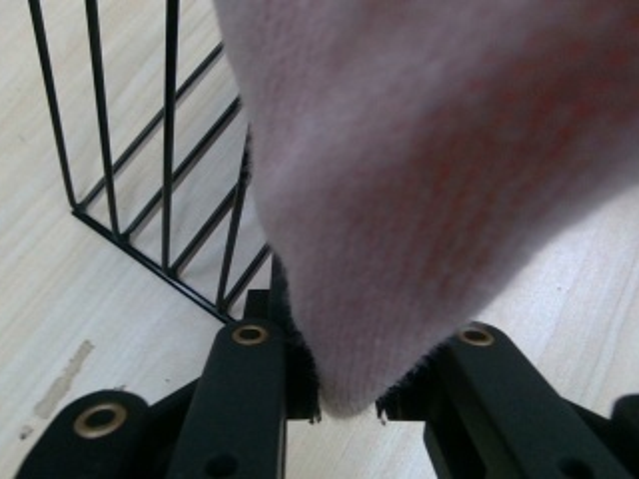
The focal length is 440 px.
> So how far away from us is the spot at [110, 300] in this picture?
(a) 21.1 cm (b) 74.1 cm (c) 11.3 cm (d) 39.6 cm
a
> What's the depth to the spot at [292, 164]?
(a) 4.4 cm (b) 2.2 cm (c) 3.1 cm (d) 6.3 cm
d
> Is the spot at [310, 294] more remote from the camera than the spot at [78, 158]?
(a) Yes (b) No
b
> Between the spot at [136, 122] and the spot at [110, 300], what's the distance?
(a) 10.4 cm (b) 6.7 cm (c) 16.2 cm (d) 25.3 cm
a
